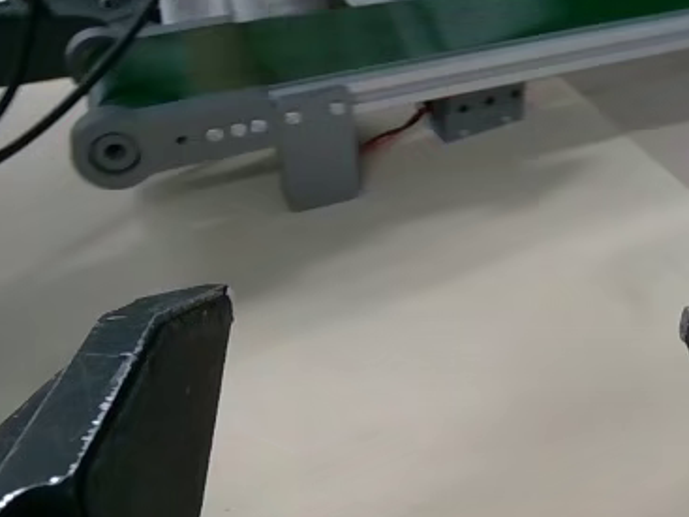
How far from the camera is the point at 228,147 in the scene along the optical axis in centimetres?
35.7

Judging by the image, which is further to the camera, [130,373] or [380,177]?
[380,177]

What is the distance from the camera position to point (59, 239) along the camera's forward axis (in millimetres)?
387

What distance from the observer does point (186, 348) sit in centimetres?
8.2

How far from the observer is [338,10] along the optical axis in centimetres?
43.2

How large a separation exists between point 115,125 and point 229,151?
5.2 centimetres

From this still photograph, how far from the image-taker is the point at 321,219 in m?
0.386

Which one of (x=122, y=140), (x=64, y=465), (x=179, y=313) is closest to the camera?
(x=64, y=465)

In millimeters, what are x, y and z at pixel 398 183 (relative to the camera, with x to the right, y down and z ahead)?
(31, -41, 406)

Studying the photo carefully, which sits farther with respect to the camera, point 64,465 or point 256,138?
point 256,138

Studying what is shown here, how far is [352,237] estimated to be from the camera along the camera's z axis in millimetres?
373

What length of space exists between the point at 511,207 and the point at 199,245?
6.31 inches

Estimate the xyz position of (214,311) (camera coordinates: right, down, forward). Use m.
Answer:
(-0.016, 0.006, 0.094)

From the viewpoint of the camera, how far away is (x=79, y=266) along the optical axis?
37.1cm

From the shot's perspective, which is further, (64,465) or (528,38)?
(528,38)

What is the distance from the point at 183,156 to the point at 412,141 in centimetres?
14.2

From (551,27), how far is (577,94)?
0.260ft

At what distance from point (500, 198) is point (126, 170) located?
0.612 ft

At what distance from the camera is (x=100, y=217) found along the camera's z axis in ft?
1.306

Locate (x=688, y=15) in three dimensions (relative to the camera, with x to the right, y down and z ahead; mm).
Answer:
(198, -140, 414)

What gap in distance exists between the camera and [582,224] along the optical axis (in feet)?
1.213

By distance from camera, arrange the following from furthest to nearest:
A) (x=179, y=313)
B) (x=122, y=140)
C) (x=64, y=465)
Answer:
(x=122, y=140)
(x=179, y=313)
(x=64, y=465)

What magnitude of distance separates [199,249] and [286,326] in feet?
0.237
